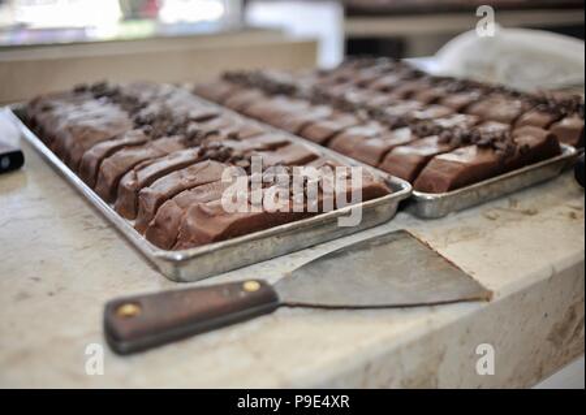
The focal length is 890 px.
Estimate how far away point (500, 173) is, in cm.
80.4
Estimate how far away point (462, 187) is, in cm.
76.6
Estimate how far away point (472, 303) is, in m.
0.655
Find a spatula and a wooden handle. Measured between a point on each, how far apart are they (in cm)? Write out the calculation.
Spatula: at (302, 288), depth ≈ 64.4 cm
Wooden handle: at (182, 314), depth ≈ 59.5 cm
Gap across the image ≈ 8.2 cm
Depth gap = 64.4 − 59.5 = 4.9 cm
Total distance = √(gap across the image² + depth gap²) = √(8.2² + 4.9²) = 9.6 cm
